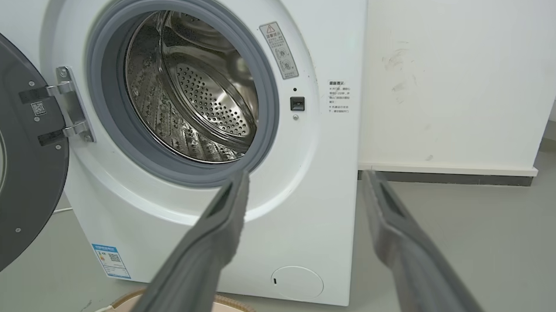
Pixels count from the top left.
Query: What's the camera's distance to the spot at (258, 246)?
Result: 23.0 in
Query: Would the spot at (246, 262) be more than 15 in from the camera in this shot? (Y/N)
Result: Y
Query: i need the depth for the spot at (150, 45)
Result: 31.5 in
Query: Who's farther from the camera here, the spot at (343, 92) or the spot at (501, 211)?
Result: the spot at (501, 211)
